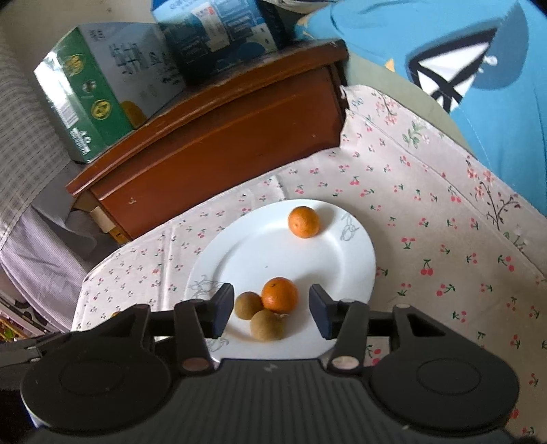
Toward the white plate at pixel x=257, y=248: does the brownish fruit at pixel x=266, y=325 go closer to the camera or farther from the camera? Answer in JSON.
=> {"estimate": "farther"}
If the cloth at pixel x=460, y=248 were pushed to the white plate at pixel x=257, y=248, would it move closer to the viewer or farther from the viewer? Answer in JSON.
=> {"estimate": "farther"}
Which horizontal direction in the frame leads the cloth at pixel x=460, y=248 to the brownish fruit at pixel x=266, y=325? Answer in JSON.
=> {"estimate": "left"}
Considering the gripper fingers open to 6 centimetres, is the orange fruit at pixel x=280, y=293 too wide to fit between them? Answer in JSON.
=> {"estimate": false}
The cloth at pixel x=460, y=248 is the goal: which vertical direction on screen gets the brownish fruit at pixel x=266, y=325 there? Answer in JSON.
=> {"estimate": "up"}
Toward the cloth at pixel x=460, y=248: must the orange fruit at pixel x=280, y=293 shift left or right in the frame? Answer in JSON.
=> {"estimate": "right"}
in the image, relative to the white plate at pixel x=257, y=248, is the cloth at pixel x=460, y=248 left or right? Answer in JSON.
=> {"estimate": "right"}
